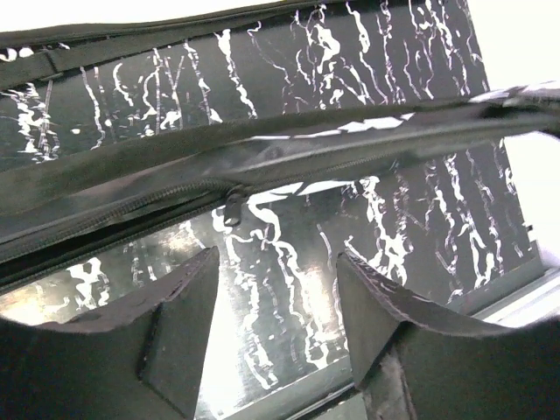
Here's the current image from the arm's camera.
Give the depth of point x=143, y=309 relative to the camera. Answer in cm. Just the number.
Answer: 8.1
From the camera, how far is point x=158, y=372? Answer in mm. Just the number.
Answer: 78
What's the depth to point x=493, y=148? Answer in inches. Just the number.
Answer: 19.4
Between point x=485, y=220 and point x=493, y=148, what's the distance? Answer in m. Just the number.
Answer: 0.109
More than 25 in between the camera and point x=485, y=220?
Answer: Nope
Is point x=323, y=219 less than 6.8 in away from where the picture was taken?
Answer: Nope
